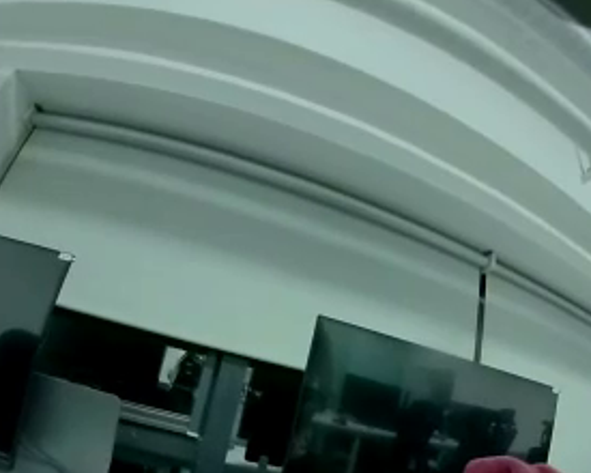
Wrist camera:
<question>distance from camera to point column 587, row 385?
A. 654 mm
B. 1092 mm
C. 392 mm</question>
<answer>B. 1092 mm</answer>
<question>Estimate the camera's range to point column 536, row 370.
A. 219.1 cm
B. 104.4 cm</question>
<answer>B. 104.4 cm</answer>
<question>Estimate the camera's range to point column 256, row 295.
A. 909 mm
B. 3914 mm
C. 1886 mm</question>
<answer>A. 909 mm</answer>
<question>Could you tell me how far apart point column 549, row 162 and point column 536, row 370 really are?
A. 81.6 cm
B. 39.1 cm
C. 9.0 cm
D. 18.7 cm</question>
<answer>A. 81.6 cm</answer>
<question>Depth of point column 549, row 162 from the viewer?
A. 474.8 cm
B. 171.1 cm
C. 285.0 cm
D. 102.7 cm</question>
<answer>D. 102.7 cm</answer>
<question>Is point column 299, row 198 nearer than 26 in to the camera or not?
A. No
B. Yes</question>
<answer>A. No</answer>
